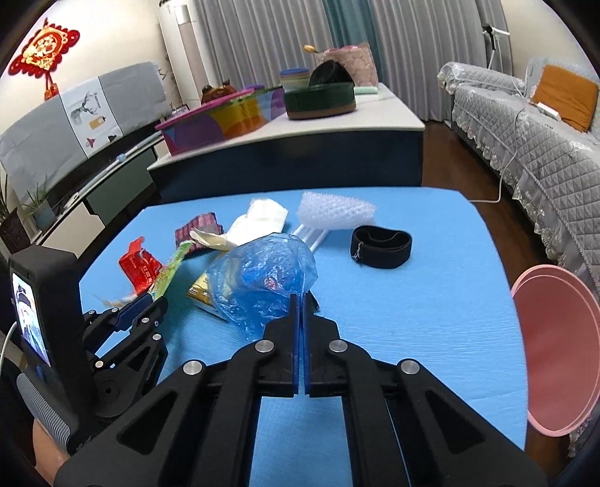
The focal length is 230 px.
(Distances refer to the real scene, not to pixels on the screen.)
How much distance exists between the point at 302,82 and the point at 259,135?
20.90 inches

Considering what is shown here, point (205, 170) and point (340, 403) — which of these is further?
point (205, 170)

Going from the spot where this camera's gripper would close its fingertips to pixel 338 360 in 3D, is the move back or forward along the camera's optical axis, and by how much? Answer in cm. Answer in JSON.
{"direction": "back", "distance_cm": 5.9}

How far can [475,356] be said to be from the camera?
134 mm

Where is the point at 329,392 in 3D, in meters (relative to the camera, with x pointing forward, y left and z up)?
(0.063, -0.009, -0.047)

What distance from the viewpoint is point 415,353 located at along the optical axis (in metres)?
0.155

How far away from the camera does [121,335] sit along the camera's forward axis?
0.223 meters

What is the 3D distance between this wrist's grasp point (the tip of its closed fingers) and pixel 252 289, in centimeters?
3.3

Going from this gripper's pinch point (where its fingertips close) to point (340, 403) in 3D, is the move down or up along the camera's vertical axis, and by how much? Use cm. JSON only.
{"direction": "down", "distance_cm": 8.2}

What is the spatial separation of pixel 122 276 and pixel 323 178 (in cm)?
39.2

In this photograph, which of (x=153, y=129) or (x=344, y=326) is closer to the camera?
(x=344, y=326)

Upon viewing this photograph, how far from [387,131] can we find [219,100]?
29.2cm

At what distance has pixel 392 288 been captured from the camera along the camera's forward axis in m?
0.207

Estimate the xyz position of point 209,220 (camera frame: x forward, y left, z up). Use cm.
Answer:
(32.0, 13.3, 3.7)

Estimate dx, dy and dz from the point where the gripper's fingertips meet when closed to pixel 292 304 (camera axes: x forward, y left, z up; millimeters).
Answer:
(-22, 5, 9)

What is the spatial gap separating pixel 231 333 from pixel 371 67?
0.908m

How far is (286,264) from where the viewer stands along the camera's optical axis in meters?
0.135

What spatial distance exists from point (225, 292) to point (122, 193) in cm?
139.3

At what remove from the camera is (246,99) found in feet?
1.170

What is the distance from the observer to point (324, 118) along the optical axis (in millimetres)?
366

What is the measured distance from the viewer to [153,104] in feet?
3.986

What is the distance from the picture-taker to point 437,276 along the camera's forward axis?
0.202 metres

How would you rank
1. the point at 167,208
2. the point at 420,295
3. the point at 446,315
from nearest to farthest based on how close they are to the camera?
the point at 446,315 < the point at 420,295 < the point at 167,208

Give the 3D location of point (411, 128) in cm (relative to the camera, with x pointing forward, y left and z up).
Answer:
(26.7, -15.7, 16.5)

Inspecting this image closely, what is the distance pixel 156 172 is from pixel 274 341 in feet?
1.766

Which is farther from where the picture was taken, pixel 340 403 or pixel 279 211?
pixel 279 211

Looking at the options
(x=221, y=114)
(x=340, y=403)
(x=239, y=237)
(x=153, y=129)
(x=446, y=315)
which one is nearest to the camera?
(x=340, y=403)
